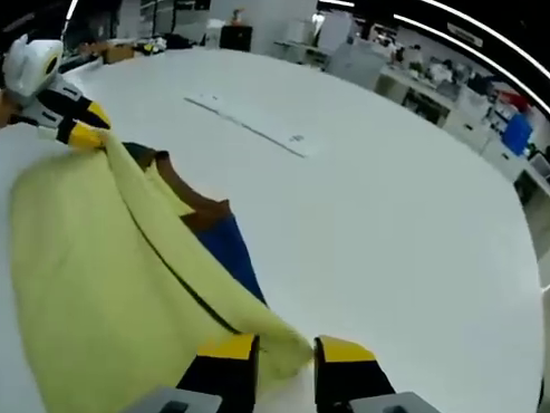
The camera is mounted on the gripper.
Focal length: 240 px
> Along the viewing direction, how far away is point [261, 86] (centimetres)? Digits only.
51
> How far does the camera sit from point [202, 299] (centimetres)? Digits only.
14
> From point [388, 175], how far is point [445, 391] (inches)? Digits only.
11
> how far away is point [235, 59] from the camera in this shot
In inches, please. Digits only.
31
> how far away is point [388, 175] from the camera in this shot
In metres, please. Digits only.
0.30
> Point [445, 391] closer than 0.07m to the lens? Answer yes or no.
No
